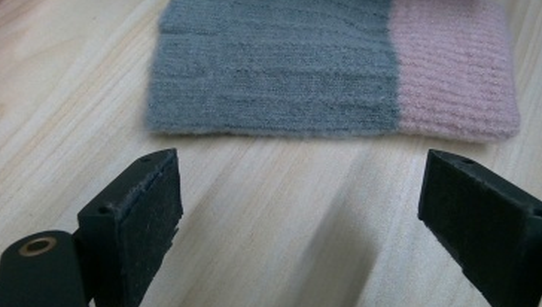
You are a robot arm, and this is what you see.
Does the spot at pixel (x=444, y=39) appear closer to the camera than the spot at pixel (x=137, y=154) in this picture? no
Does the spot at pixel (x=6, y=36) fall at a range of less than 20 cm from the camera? yes
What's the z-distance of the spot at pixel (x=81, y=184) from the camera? 11.4 cm
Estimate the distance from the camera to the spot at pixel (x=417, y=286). 11.3 cm
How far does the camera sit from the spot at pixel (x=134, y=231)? 6.5 cm
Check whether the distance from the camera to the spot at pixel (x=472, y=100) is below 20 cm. yes
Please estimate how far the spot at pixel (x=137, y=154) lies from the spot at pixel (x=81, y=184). 2.1 cm
